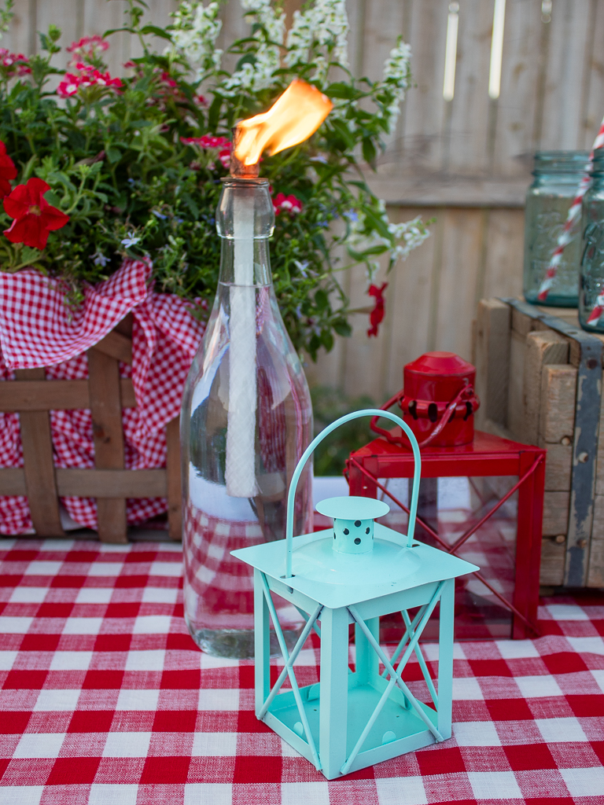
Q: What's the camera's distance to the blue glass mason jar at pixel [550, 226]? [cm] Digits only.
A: 95.2
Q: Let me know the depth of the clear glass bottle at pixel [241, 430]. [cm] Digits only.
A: 74.5
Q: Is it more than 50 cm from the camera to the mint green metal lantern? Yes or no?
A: Yes.
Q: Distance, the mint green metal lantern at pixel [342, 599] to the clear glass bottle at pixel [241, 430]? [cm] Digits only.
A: 15.9
